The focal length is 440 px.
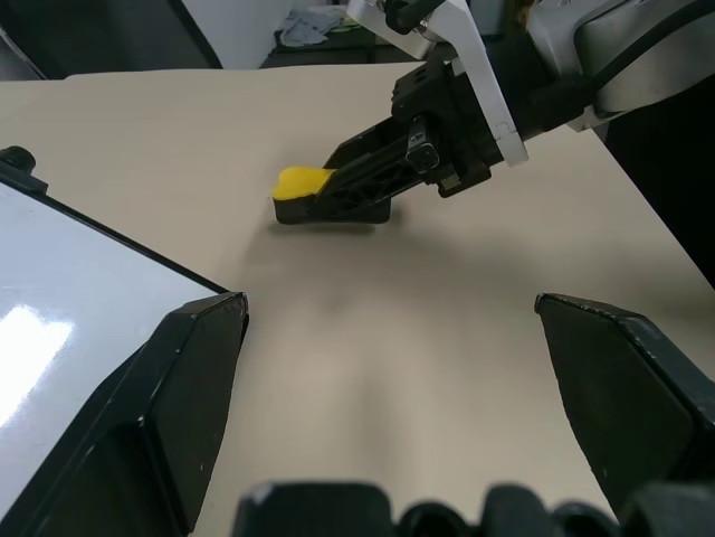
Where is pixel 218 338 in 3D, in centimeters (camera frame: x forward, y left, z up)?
(8.3, 2.6, -1.3)

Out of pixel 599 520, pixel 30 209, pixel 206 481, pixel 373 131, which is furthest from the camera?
pixel 373 131

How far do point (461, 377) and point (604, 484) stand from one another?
0.427ft

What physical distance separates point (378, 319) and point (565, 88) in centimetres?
13.9

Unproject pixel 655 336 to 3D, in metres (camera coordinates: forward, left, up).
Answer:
(0.070, -0.048, -0.011)

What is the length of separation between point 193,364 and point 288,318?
0.553ft

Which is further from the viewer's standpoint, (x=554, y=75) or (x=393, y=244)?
(x=393, y=244)

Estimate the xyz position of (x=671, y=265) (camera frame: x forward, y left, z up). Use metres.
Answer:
(0.251, -0.181, 0.003)

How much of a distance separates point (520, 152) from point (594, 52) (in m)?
0.049

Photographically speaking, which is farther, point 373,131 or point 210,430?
point 373,131

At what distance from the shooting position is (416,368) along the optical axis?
211 mm

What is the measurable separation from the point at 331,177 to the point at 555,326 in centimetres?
17.0

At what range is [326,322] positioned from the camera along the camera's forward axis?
0.235 m

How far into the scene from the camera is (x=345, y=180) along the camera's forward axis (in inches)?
9.04

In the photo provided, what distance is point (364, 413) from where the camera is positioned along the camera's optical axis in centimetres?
19.7

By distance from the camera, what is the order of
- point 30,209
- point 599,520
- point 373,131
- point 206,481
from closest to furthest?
point 599,520 → point 206,481 → point 30,209 → point 373,131

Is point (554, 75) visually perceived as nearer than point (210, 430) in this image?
No

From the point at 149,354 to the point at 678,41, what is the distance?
0.682 ft

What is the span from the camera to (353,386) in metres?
0.206

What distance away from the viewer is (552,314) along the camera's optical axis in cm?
9.8

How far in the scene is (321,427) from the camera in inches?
7.61

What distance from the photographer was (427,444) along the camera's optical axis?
18.5cm

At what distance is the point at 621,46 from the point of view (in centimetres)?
17.7
